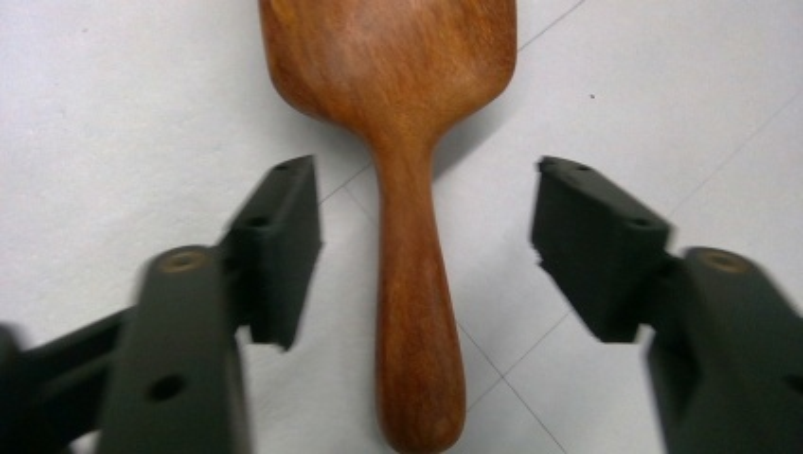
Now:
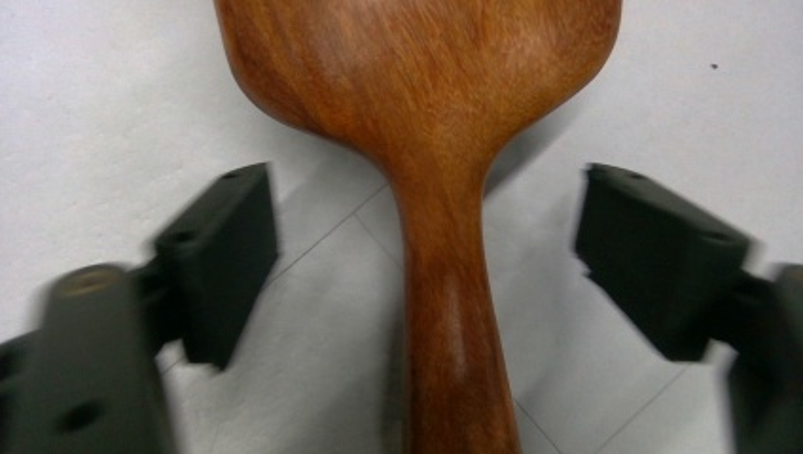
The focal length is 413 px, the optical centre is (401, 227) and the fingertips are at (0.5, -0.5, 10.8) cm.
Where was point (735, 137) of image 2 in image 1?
[608, 143]
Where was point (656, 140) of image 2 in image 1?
[554, 144]
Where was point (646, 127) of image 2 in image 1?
[547, 135]
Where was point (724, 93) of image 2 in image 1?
[599, 114]
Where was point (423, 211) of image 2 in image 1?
[393, 169]
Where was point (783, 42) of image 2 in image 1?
[635, 83]
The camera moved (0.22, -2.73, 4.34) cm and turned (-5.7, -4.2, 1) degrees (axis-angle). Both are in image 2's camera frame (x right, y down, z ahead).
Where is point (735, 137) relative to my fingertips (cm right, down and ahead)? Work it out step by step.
In image 1: (608, 143)
Lens distortion: small
Corrected for the turn = (608, 143) rotated by (5.7, 4.2, -1) degrees = (652, 90)
Disparity in x = 652 - 735 = -83 px
Pixels from centre = 652 - 401 = 251 px
Depth = (focal length * move right - pixels from centre * move ahead) / disparity = (413 * 0.22 - 251 * 4.34) / (-83) = (90.86 - 1089.34) / (-83) = -998.48 / (-83) = 12.0 cm
Right of the camera = (x - centre x) * depth / focal length = (735 - 401) * 12.0 / 413 = 9.7 cm
Down from the camera = (y - centre y) * depth / focal length = (137 - 227) * 12.0 / 413 = -2.6 cm
Offset = (right, down, depth) - fingertips = (9.7, -2.6, 12.0) - (0.5, -0.5, 10.8) = (9.2, -2.1, 1.2) cm
Between the fingers? no
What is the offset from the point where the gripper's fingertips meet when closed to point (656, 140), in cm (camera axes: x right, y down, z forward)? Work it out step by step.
In image 1: (554, 144)
Lens distortion: small
Corrected for the turn = (554, 144) rotated by (5.7, 4.2, -1) degrees = (592, 94)
Disparity in x = 592 - 656 = -64 px
Pixels from centre = 592 - 401 = 191 px
Depth = (focal length * move right - pixels from centre * move ahead) / disparity = (413 * 0.22 - 191 * 4.34) / (-64) = (90.86 - 828.94) / (-64) = -738.08 / (-64) = 11.5 cm
Right of the camera = (x - centre x) * depth / focal length = (656 - 401) * 11.5 / 413 = 7.1 cm
Down from the camera = (y - centre y) * depth / focal length = (140 - 227) * 11.5 / 413 = -2.4 cm
Offset = (right, down, depth) - fingertips = (7.1, -2.4, 11.5) - (0.5, -0.5, 10.8) = (6.6, -1.9, 0.7) cm
Between the fingers? no
